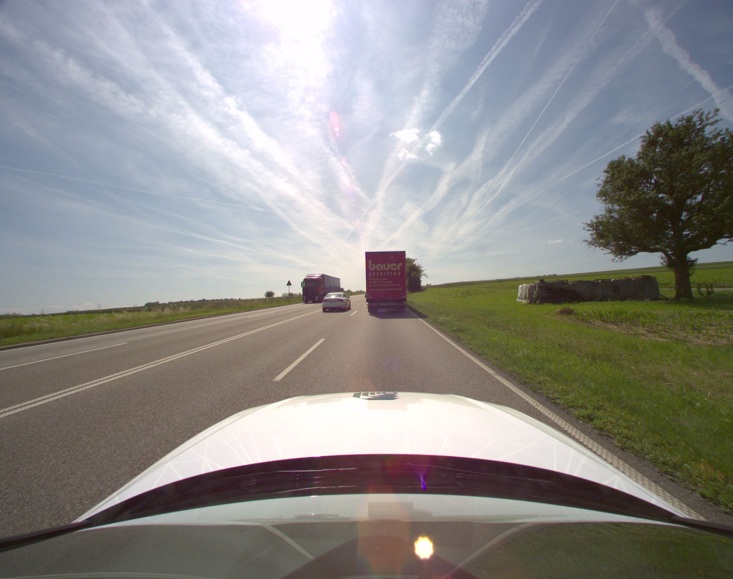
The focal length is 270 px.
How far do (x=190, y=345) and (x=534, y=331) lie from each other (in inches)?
429

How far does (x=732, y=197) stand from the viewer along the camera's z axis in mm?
15645

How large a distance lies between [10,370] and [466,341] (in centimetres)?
1043

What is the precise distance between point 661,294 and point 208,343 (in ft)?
92.3

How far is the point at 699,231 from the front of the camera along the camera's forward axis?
15709 millimetres

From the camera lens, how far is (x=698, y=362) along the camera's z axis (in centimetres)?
507

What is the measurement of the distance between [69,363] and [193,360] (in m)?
3.06

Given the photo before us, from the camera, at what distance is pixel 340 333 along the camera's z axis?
31.7ft

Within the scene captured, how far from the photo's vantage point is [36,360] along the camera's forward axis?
679cm

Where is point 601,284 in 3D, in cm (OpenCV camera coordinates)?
(1715, -25, 2051)

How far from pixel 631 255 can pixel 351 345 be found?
2269cm

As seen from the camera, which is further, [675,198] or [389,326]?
[675,198]

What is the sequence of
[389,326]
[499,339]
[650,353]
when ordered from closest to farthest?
1. [650,353]
2. [499,339]
3. [389,326]

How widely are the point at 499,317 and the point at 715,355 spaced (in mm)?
7337

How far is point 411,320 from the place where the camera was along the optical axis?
44.1 feet

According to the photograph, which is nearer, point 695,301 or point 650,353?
point 650,353

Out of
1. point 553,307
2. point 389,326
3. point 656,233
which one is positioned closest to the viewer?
point 389,326

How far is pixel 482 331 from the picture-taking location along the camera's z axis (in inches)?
345

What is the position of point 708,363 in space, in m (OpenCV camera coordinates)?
(6.05, 1.34, 4.93)

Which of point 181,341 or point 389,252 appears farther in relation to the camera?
point 389,252

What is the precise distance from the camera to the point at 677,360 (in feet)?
17.1

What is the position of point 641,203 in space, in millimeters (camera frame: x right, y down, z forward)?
(17572, -5388, 17859)

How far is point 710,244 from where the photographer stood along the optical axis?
18.7m
